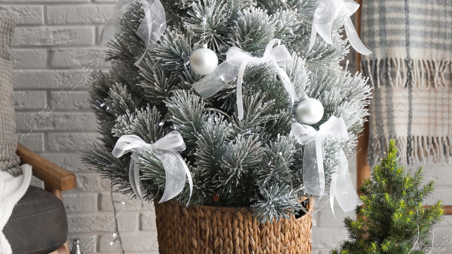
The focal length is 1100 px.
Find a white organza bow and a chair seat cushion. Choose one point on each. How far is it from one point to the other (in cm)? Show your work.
White organza bow: pixel (239, 68), depth ≈ 273.8 cm
Chair seat cushion: pixel (36, 225), depth ≈ 302.1 cm
Difference across the image ≈ 69.8 cm
Depth difference = 302.1 - 273.8 = 28.3 cm
Total distance = √(difference across the image² + depth difference²) = √(69.8² + 28.3²) = 75.3 cm
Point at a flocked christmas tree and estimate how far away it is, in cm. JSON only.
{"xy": [200, 63], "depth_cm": 272.9}
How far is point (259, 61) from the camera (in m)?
2.76
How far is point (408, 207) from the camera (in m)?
2.64
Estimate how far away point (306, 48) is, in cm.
296.2
